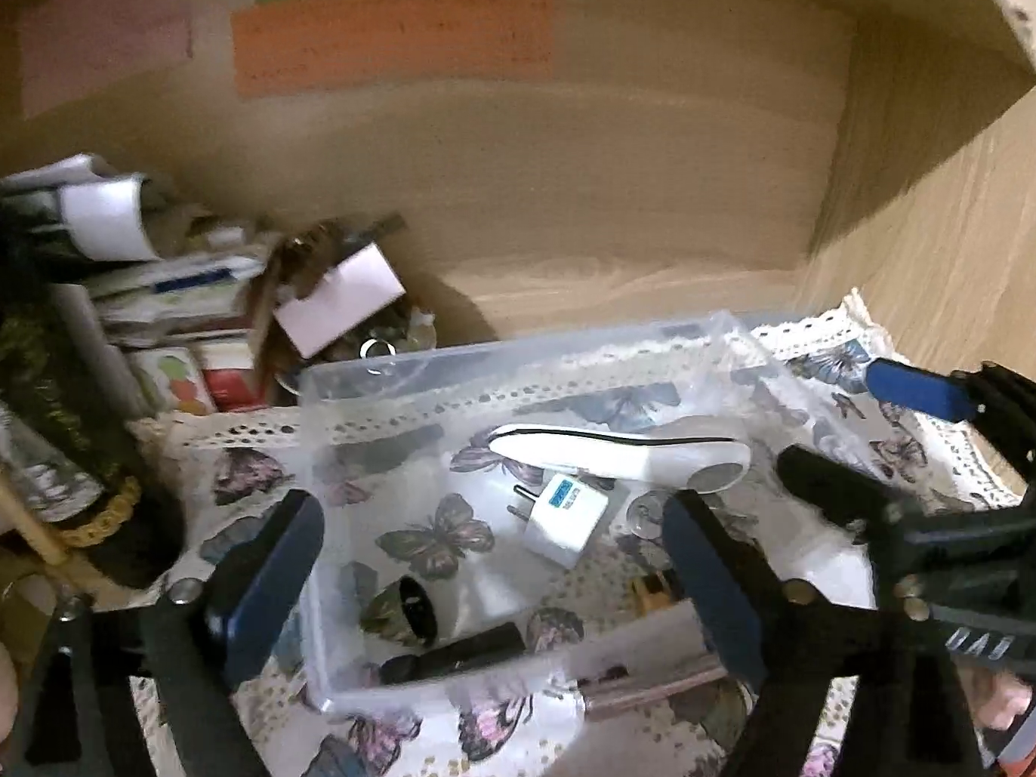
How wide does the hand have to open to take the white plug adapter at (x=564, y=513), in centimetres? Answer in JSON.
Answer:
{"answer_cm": 3.0}
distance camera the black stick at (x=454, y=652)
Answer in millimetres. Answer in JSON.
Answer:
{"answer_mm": 162}
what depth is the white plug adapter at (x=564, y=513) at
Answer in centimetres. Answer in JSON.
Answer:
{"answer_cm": 19.6}
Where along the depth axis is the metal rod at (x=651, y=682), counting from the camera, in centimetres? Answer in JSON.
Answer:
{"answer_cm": 16.5}
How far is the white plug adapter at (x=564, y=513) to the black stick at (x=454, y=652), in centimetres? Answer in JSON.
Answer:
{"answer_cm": 7.7}
